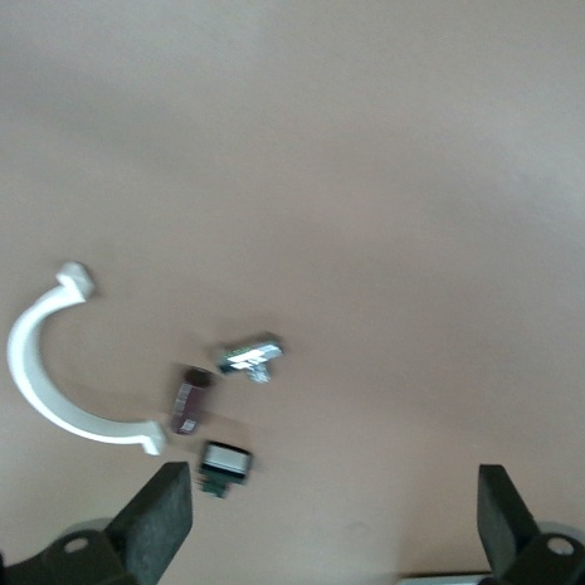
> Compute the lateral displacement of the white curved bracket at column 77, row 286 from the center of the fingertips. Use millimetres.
232 mm left
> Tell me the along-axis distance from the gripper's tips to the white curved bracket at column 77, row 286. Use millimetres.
Around 248 mm
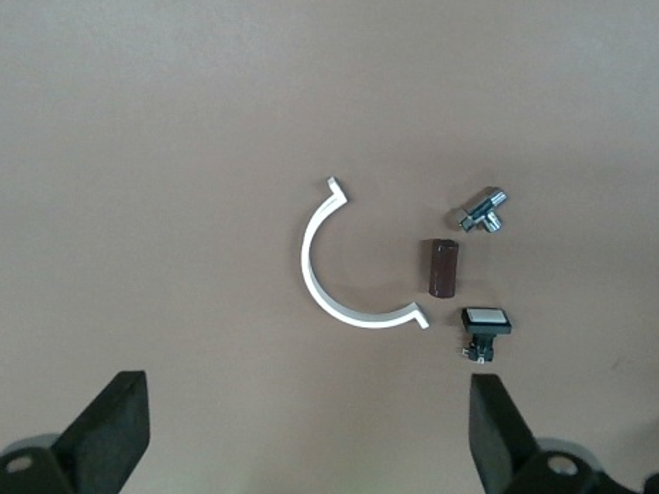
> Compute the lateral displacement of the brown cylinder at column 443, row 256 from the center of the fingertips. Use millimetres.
119 mm right
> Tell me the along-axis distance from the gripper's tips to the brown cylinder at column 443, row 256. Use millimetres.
Around 431 mm
